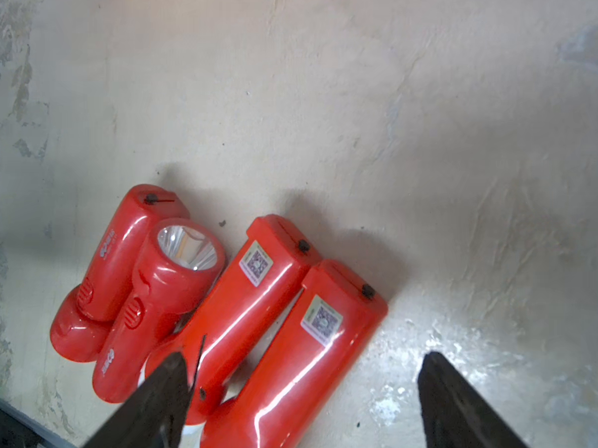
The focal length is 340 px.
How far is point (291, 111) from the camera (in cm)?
18.9
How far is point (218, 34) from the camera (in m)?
0.217
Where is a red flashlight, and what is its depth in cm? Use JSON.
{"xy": [89, 309], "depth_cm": 22.1}
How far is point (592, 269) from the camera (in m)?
0.125
